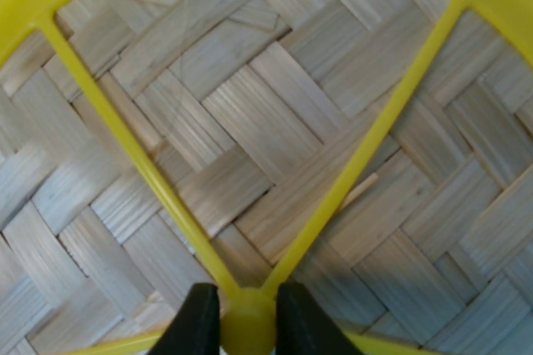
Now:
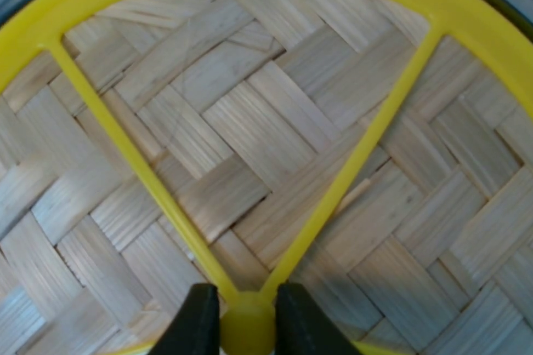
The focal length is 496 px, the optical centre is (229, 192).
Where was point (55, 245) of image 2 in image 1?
[57, 235]
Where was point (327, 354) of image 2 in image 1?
on the gripper
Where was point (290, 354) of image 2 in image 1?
on the gripper
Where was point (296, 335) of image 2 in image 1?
on the gripper
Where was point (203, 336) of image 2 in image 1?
on the gripper
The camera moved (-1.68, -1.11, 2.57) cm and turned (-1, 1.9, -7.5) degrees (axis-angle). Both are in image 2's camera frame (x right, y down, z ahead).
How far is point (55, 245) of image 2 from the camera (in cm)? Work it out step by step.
Same point in image 1: (57, 235)
Lens distortion: small
With the camera's turn undone = (57, 235) rotated by (1, -1.9, 7.5) degrees = (35, 203)
Disparity in y = 203 - 245 = -42 px
Pixels from centre = 203 - 192 = 11 px
Depth = (focal length * move down - pixels from centre * move ahead) / disparity = (496 * (-1.11) - 11 * 2.57) / (-42) = (-550.56 - 28.27) / (-42) = -578.83 / (-42) = 13.8 cm
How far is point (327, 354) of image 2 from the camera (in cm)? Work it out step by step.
Same point in image 1: it moves with the camera, so can't triangulate
Estimated depth ~ 8.3 cm
